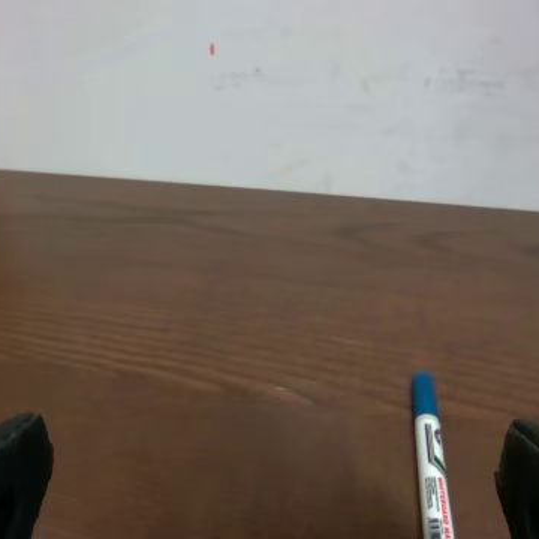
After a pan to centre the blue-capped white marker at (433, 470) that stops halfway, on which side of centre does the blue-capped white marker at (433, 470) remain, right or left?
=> right
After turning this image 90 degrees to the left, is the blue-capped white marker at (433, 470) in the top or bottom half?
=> top
